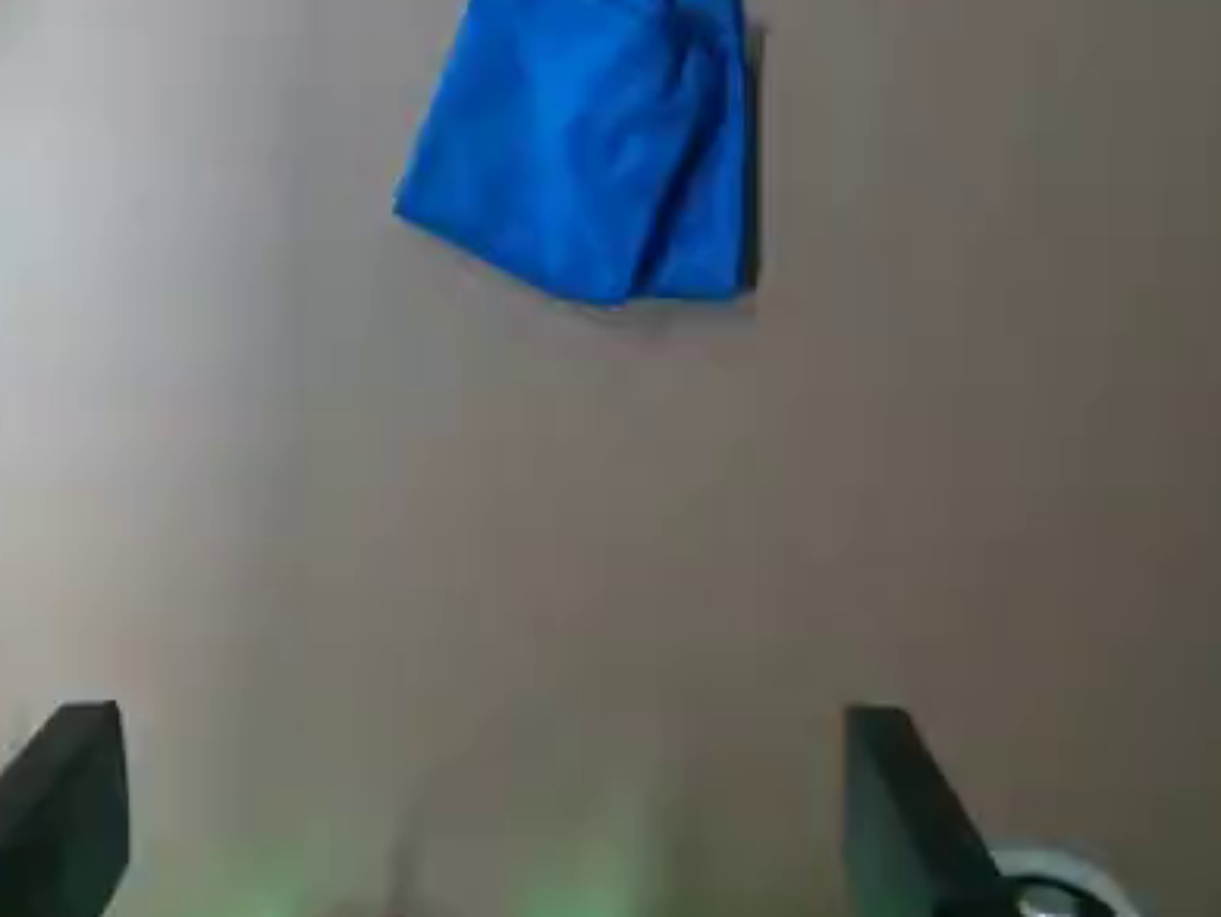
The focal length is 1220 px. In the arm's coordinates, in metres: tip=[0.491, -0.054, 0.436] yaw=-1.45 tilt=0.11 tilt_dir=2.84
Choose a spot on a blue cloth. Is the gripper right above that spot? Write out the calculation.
Blue cloth: pixel (591, 127)
Where the gripper would land: (582, 218)
Offset right in the image ≈ 0.004 m
Offset up in the image ≈ 0.042 m
Image right, in the arm's axes = (cos(yaw), sin(yaw)) = (cos(-1.45), sin(-1.45)) = (0.121, -0.993)
Image up, in the arm's axes = (-sin(yaw), cos(yaw)) = (0.993, 0.121)
Move = offset right · image right + offset up · image up = 0.004 · (0.121, -0.993) + 0.042 · (0.993, 0.121) = (0.042, 0.001) m
New position = tip + move = (0.491, -0.054) + (0.042, 0.001) = (0.533, -0.053) m
Length of the move = √(0.042² + 0.001²) = 0.042 m
Lined up (within 0.02 m)? 0.042 ≥ 0.02, so no
